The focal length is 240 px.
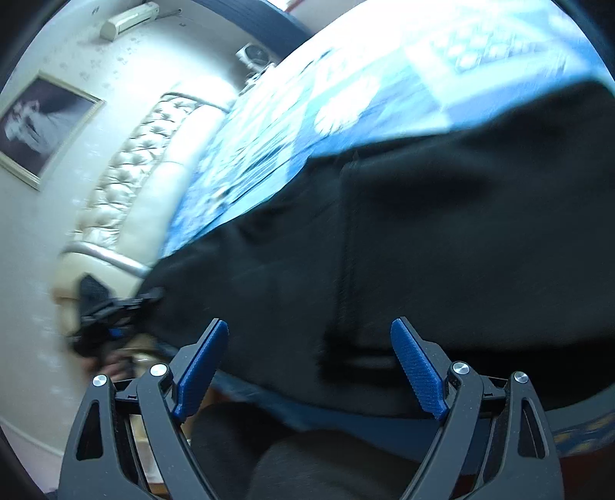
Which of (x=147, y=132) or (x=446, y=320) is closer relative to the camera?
(x=446, y=320)

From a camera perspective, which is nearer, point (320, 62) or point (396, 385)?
point (396, 385)

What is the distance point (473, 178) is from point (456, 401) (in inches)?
4.78

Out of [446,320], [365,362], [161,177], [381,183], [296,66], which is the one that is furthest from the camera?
[161,177]

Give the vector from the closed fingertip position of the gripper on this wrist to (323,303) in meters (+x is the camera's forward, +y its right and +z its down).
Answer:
(0.028, 0.008, -0.005)

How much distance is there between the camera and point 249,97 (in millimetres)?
1189

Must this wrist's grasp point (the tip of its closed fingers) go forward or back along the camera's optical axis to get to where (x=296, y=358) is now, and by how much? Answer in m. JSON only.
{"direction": "forward", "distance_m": 0.028}

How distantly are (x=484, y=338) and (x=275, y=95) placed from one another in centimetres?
83.3

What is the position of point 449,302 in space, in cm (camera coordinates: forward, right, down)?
(10.6, 7.3, 2.4)

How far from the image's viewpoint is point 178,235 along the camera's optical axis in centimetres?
81.2

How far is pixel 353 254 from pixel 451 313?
0.239ft

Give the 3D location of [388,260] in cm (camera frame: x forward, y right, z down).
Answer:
(14.0, 4.8, 0.2)

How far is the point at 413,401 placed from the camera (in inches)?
3.92

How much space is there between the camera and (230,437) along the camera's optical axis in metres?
0.211

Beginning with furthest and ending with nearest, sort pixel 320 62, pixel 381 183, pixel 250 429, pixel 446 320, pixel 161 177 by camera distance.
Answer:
pixel 161 177
pixel 320 62
pixel 250 429
pixel 381 183
pixel 446 320

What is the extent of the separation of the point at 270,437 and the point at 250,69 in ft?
9.362

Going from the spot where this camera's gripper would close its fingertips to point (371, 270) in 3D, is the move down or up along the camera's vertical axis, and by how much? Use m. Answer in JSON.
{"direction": "up", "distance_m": 0.028}

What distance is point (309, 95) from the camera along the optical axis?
0.410 meters

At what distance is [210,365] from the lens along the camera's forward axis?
8.7cm

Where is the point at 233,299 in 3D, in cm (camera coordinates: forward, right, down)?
(22.8, -7.9, 4.3)

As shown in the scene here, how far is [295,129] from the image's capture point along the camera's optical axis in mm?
372

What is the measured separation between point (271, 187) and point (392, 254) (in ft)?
0.801

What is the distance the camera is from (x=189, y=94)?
3.918ft

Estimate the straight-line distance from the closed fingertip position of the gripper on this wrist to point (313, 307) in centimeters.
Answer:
3.3

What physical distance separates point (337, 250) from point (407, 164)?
7.8 centimetres

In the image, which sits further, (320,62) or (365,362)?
(320,62)

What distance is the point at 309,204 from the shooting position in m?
0.215
